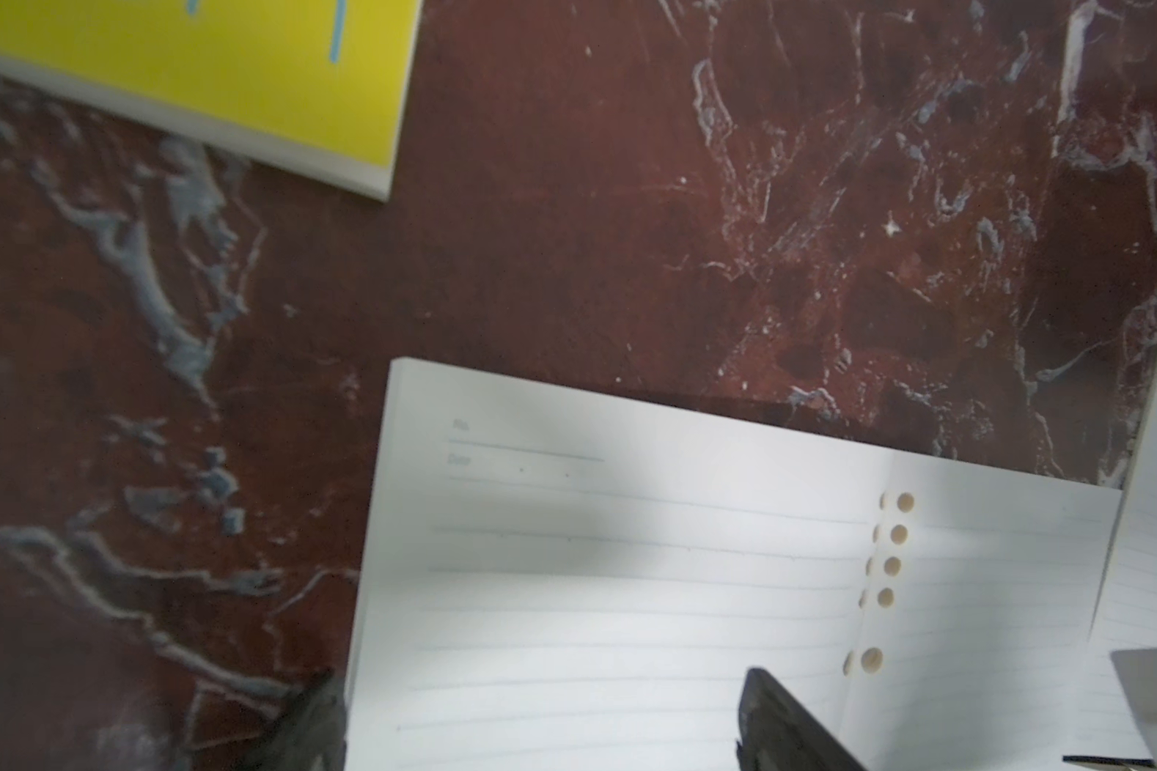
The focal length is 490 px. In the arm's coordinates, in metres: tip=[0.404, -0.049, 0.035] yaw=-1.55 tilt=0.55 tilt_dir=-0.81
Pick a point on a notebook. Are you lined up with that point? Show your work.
Notebook: pixel (601, 582)
Where the gripper would land: (511, 644)
Gap right in the image ≈ 0.022 m
Gap up in the image ≈ 0.010 m
Image right, in the arm's axes = (cos(yaw), sin(yaw)) = (cos(-1.55), sin(-1.55)) = (0.021, -1.000)
Image up, in the arm's axes = (-sin(yaw), cos(yaw)) = (1.000, 0.021)
Move = gap right * image right + gap up * image up = 0.022 * (0.021, -1.000) + 0.010 * (1.000, 0.021) = (0.010, -0.022) m
Goal = tip + move = (0.404, -0.049) + (0.010, -0.022) = (0.414, -0.071) m
Length of the move = sqrt(0.010^2 + (-0.022)^2) = 0.024 m
Lined up (within 0.02 m)? 0.024 >= 0.02, so no
